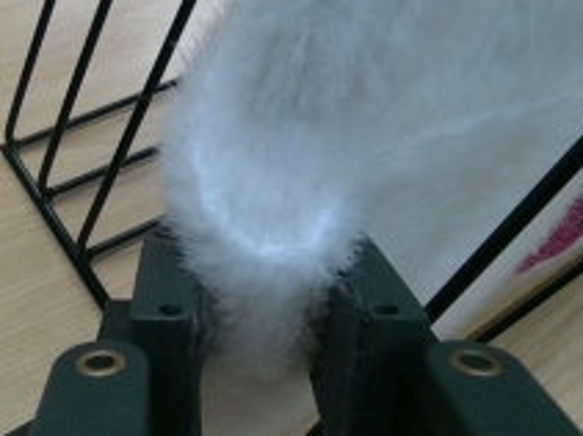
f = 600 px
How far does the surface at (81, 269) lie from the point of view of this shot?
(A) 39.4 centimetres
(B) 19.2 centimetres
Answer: (B)
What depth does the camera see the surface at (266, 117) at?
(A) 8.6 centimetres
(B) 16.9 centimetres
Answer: (A)
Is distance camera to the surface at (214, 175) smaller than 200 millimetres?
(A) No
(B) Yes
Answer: (B)
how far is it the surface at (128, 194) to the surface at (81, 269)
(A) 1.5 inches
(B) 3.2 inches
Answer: (A)
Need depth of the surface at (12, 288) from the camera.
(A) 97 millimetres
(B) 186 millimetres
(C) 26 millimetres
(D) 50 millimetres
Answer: (B)
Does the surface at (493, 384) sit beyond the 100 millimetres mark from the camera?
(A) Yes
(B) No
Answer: (B)
